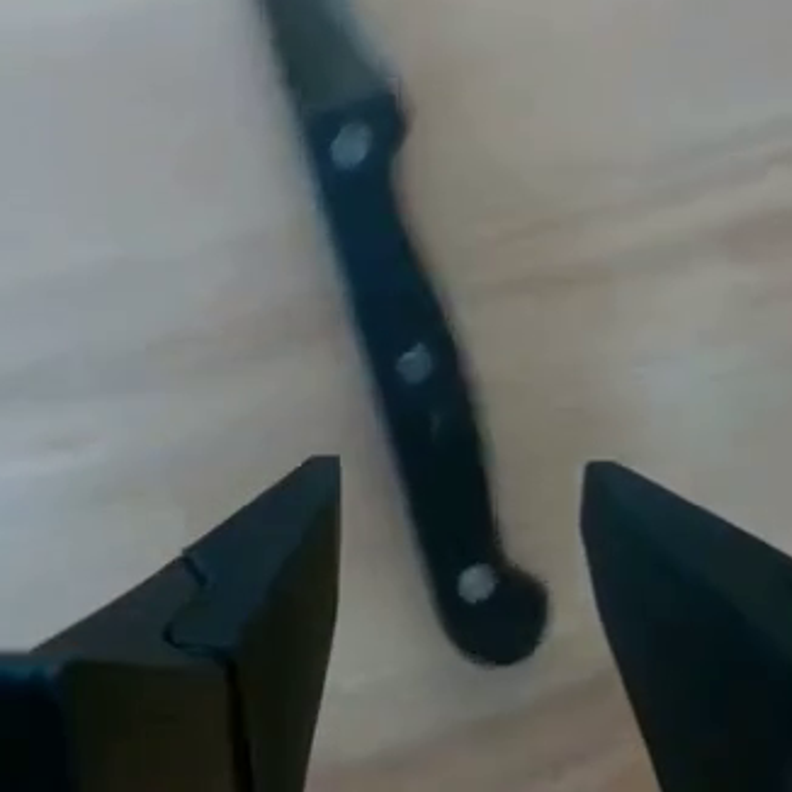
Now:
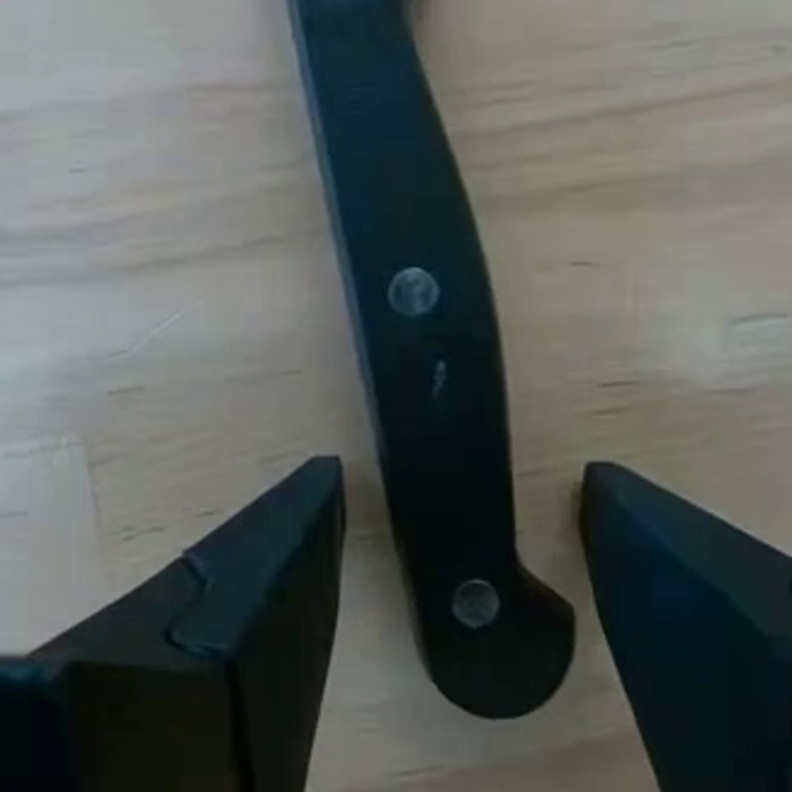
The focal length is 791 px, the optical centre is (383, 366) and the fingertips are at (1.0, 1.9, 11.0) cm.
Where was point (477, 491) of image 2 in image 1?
[470, 503]
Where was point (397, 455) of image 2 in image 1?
[413, 481]
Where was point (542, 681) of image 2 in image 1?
[525, 642]
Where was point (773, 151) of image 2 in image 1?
[653, 242]
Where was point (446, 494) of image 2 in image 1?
[448, 507]
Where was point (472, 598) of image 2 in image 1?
[474, 579]
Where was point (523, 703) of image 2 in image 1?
[512, 656]
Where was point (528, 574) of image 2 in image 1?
[509, 561]
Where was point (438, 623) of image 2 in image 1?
[451, 597]
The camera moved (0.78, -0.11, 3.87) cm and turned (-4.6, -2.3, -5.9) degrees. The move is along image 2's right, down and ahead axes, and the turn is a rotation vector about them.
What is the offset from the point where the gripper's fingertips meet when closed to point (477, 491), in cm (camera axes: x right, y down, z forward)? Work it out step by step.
Match in image 1: (470, 503)
Lens distortion: small
Corrected for the turn = (470, 503) rotated by (4.6, 2.3, 5.9) degrees = (490, 449)
Shift in y = 449 - 491 = -42 px
Pixels from centre = 449 - 366 = 83 px
Depth = (focal length * move down - pixels from centre * move ahead) / shift = (791 * (-0.11) - 83 * 3.87) / (-42) = (-87.01 - 321.21) / (-42) = -408.22 / (-42) = 9.7 cm
Right of the camera = (x - centre x) * depth / focal length = (477 - 383) * 9.7 / 791 = 1.2 cm
Down from the camera = (y - centre y) * depth / focal length = (491 - 366) * 9.7 / 791 = 1.5 cm
From the fingertips = (right, down, depth) - fingertips = (1.2, 1.5, 9.7) - (1.0, 1.9, 11.0) = (0.2, -0.4, -1.3) cm
Is that point where the fingertips would close? yes
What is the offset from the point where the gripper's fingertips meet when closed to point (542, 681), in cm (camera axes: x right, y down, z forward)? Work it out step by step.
Match in image 1: (525, 642)
Lens distortion: small
Corrected for the turn = (525, 642) rotated by (4.6, 2.3, 5.9) degrees = (529, 589)
Shift in y = 589 - 681 = -92 px
Pixels from centre = 589 - 366 = 223 px
Depth = (focal length * move down - pixels from centre * move ahead) / shift = (791 * (-0.11) - 223 * 3.87) / (-92) = (-87.01 - 863.01) / (-92) = -950.02 / (-92) = 10.3 cm
Right of the camera = (x - centre x) * depth / focal length = (542 - 383) * 10.3 / 791 = 2.1 cm
Down from the camera = (y - centre y) * depth / focal length = (681 - 366) * 10.3 / 791 = 4.1 cm
From the fingertips = (right, down, depth) - fingertips = (2.1, 4.1, 10.3) - (1.0, 1.9, 11.0) = (1.1, 2.2, -0.7) cm
Is that point where the fingertips would close? no
